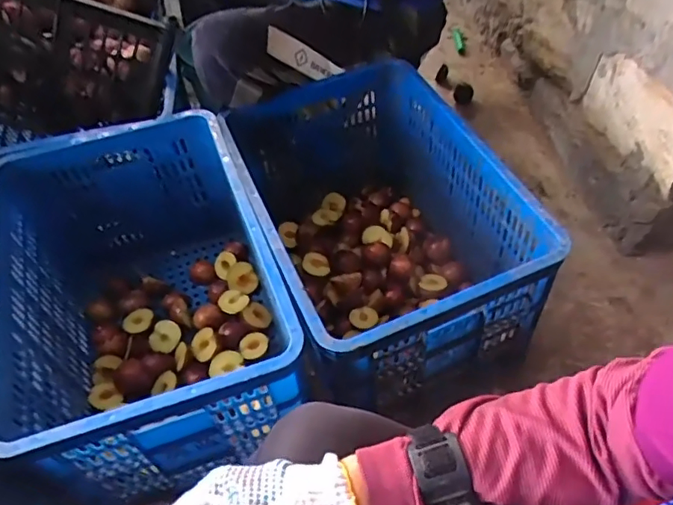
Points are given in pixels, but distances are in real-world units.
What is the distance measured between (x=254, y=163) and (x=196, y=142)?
166 mm

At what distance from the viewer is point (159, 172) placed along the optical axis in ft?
3.44

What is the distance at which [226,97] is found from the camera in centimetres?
92.3

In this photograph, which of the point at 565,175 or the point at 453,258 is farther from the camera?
the point at 565,175

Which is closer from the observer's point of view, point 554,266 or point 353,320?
point 554,266

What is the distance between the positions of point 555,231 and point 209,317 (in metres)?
0.64

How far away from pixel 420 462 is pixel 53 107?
1.01m

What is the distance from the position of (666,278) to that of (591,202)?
23.2cm

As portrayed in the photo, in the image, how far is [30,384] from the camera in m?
0.74

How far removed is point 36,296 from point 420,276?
66.0 centimetres

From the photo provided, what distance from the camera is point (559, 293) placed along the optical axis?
1.03 m

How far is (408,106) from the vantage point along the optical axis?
1.08m

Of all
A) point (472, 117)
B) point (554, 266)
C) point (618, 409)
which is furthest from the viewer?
point (472, 117)

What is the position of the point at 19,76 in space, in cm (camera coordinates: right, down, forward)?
(-54.7, -30.3, 100.3)

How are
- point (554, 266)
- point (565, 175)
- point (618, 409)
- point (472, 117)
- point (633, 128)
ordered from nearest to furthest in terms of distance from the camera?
point (618, 409) < point (554, 266) < point (633, 128) < point (565, 175) < point (472, 117)

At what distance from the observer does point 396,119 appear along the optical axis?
3.658 feet

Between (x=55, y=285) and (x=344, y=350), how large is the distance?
2.030 feet

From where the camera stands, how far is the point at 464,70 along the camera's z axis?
1.53 m

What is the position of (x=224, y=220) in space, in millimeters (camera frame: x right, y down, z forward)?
(-231, -66, 1155)

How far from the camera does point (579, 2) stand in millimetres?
1048

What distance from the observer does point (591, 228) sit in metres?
1.11

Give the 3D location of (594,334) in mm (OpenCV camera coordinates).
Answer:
(500, 158, 1011)

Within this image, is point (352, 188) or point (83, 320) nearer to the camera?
point (83, 320)
